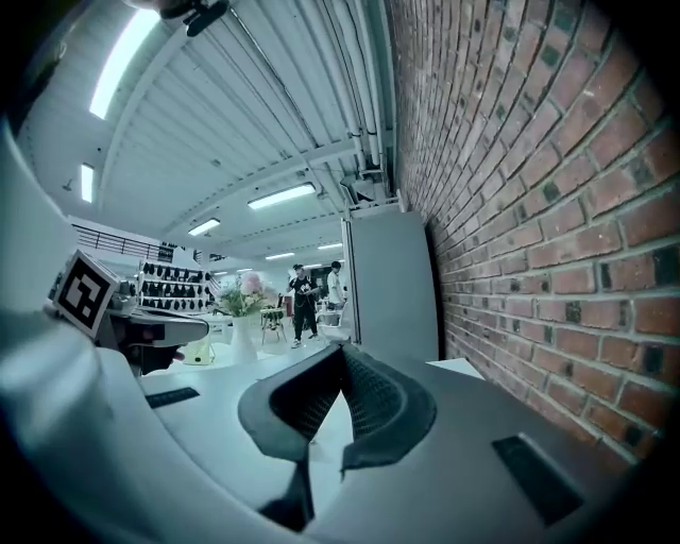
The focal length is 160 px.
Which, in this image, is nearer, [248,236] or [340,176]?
[340,176]

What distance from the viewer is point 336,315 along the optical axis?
8.122 feet

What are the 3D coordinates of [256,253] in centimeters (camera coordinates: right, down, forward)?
(-225.4, -37.0, 399.8)

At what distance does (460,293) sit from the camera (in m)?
0.67

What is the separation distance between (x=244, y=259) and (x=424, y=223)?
171.16 inches

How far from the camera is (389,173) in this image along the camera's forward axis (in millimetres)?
2198

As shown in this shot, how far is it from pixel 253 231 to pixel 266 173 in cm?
233.2

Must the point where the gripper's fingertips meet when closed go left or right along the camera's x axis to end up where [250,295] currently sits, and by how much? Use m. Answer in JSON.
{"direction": "left", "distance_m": 0.282}

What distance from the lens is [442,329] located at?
94.7cm

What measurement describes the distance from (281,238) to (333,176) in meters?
2.18

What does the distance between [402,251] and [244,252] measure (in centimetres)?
431.0

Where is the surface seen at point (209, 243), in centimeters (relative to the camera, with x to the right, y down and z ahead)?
(-392.2, -70.0, 401.9)

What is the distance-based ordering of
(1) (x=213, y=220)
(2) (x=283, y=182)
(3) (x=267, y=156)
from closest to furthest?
(3) (x=267, y=156), (2) (x=283, y=182), (1) (x=213, y=220)

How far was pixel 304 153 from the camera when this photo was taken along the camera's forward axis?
6.269 feet

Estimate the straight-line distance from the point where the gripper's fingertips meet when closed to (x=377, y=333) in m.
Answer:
0.94

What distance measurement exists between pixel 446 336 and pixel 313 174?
8.020 ft

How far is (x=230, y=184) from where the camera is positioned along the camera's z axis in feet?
7.49

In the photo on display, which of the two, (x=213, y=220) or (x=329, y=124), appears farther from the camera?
(x=213, y=220)

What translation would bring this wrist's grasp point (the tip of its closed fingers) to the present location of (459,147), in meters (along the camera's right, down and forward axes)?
(0.448, -0.503, 0.334)

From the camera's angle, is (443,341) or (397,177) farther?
(397,177)

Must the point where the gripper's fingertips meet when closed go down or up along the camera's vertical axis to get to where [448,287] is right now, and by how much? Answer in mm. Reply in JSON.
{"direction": "down", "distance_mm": 61}

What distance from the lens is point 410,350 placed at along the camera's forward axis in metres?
0.89

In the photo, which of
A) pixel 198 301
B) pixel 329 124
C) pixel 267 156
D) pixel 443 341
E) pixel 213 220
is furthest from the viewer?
pixel 198 301

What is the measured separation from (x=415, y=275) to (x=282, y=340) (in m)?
3.32

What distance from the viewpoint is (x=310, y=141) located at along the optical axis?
5.733 feet

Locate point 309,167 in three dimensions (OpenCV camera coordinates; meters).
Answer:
(-0.429, -1.350, 1.960)

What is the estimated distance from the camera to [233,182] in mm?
2253
